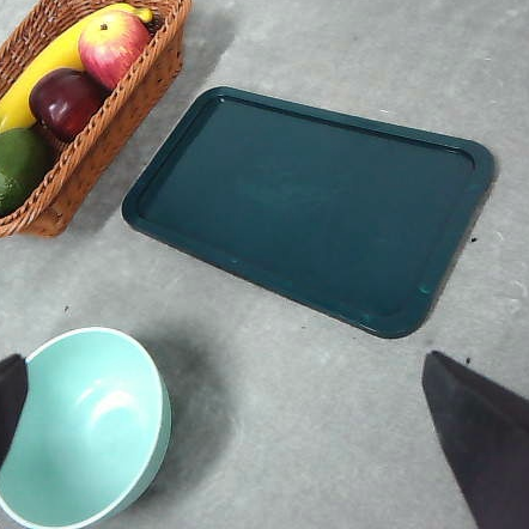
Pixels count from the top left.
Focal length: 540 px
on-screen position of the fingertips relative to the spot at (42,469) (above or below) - Above.
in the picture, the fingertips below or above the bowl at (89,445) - Above.
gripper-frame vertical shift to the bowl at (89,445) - 19.3 centimetres down.
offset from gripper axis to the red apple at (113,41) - 10.0 centimetres to the left; 6.3 centimetres up.
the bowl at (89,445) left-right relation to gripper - Left.
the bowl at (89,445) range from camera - 37.1 centimetres.
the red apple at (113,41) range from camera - 48.5 centimetres.
